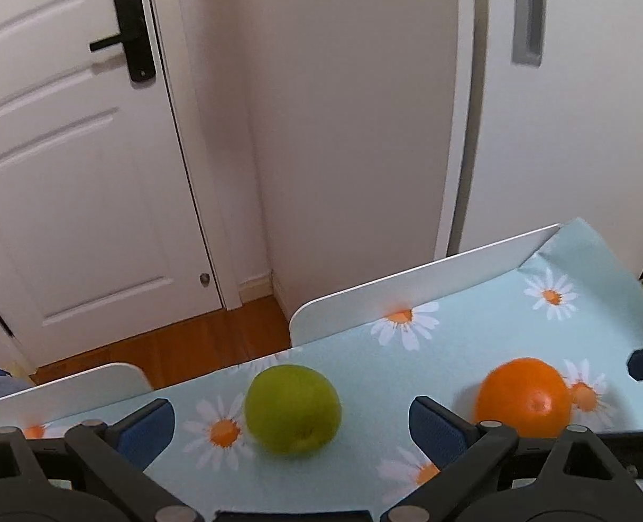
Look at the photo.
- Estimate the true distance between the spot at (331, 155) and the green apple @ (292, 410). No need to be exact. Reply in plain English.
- 465 mm or so.
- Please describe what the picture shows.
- Two round fruits, one green and one orange, rest on a floral cloth in front of open gripper fingers, with a white door in the background.
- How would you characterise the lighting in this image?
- The lighting is soft and somewhat dim, yet the scene remains clearly visible.
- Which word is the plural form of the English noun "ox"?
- Oxen
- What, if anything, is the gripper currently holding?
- Nothing; it is empty.
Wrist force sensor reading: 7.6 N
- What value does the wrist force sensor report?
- 7.6 N
